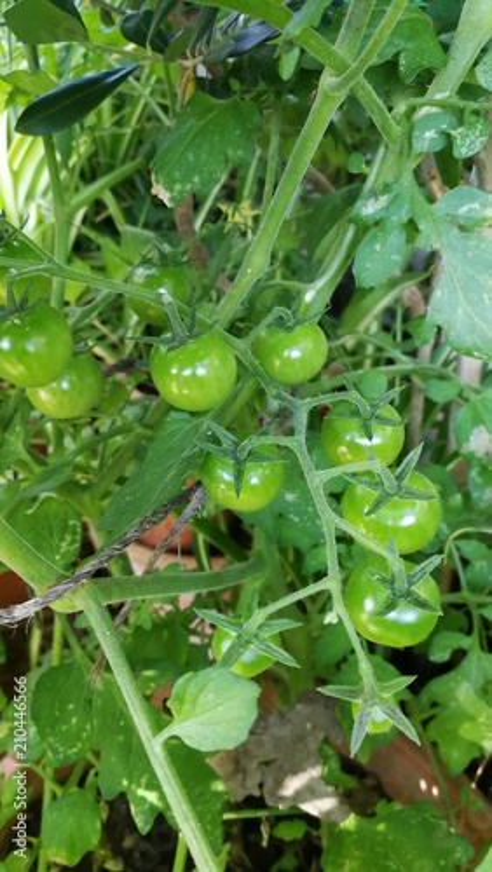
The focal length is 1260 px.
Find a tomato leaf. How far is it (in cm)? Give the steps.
Location: (156, 473)
Endpoints: (112, 536), (198, 419)
Size in the image = sqrt((198 - 112)^2 + (536 - 419)^2) = 145 px
True size ≈ 3.9 cm
Depth = focal length * true size / size in the image = 1260 * 3.9 / 145 = 33.9 cm
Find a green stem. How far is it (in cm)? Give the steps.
Location: (281, 201)
Endpoints: (224, 327), (328, 74)
Size in the image = sqrt((328 - 224)^2 + (327 - 74)^2) = 274 px
True size ≈ 7.3 cm
Depth = focal length * true size / size in the image = 1260 * 7.3 / 274 = 33.6 cm
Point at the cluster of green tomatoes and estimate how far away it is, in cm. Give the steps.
Location: (342, 445)
Endpoints: (203, 337), (437, 619)
Size in the image = sqrt((437 - 203)^2 + (619 - 337)^2) = 366 px
True size ≈ 9.6 cm
Depth = focal length * true size / size in the image = 1260 * 9.6 / 366 = 33.0 cm
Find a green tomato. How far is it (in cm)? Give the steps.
Location: (396, 515)
Endpoints: (342, 510), (440, 518)
Size in the image = sqrt((440 - 342)^2 + (518 - 510)^2) = 98 px
True size ≈ 2.6 cm
Depth = focal length * true size / size in the image = 1260 * 2.6 / 98 = 33.4 cm
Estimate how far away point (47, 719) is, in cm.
40.4
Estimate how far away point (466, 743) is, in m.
0.423
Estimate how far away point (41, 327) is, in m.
0.335
